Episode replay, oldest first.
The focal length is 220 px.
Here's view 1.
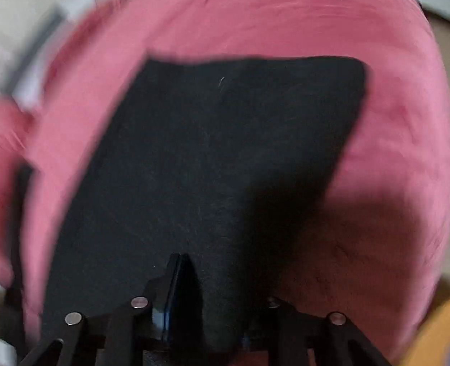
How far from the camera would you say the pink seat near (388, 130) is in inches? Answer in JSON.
{"value_in": 4.2}

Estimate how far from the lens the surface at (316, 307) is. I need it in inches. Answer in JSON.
{"value_in": 3.8}

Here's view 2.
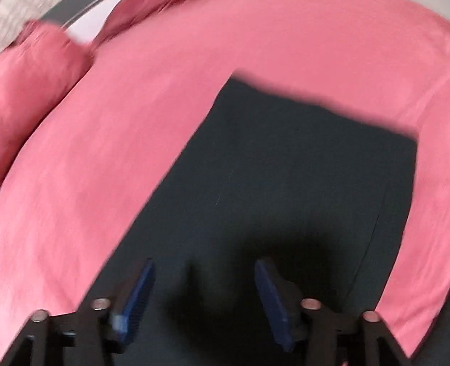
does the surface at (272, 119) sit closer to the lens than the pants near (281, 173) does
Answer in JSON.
{"value": false}

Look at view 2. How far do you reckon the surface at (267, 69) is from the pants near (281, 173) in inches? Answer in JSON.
{"value_in": 6.6}

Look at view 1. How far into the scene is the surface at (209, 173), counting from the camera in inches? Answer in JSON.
{"value_in": 5.8}

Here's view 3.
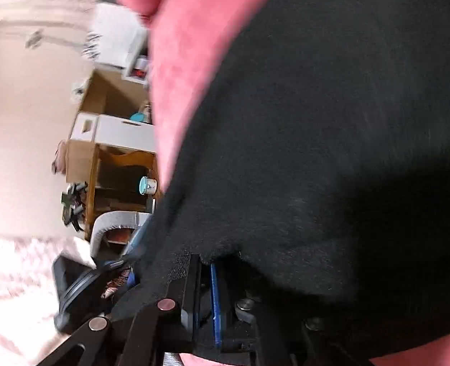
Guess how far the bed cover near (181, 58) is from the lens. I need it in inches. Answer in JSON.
{"value_in": 11.8}

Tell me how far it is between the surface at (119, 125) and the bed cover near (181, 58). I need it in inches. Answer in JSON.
{"value_in": 51.4}

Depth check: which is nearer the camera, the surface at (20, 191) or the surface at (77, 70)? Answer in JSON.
{"value": "surface at (20, 191)"}

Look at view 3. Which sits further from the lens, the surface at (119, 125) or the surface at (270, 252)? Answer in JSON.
{"value": "surface at (119, 125)"}

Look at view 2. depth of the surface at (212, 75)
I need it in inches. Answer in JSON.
{"value_in": 11.8}

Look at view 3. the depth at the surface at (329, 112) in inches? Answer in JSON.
{"value_in": 4.0}

